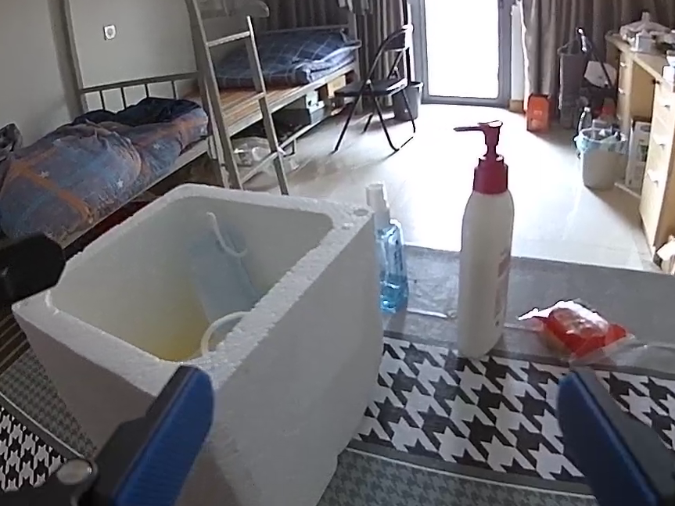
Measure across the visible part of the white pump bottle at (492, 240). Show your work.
Physical span ≈ 3.9 cm
Endpoints: (460, 240), (511, 241)
Apparent span = sqrt((511 - 460)^2 + (241 - 240)^2) = 51 px
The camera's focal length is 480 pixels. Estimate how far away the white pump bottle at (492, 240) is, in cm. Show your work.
Distance = focal length * physical span / apparent span = 480 * 3.9 / 51 = 36.7 cm
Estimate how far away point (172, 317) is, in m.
0.344
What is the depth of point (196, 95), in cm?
271.9
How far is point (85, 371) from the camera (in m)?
0.197
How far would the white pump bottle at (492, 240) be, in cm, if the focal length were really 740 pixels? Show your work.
Distance = focal length * physical span / apparent span = 740 * 3.9 / 51 = 56.6 cm
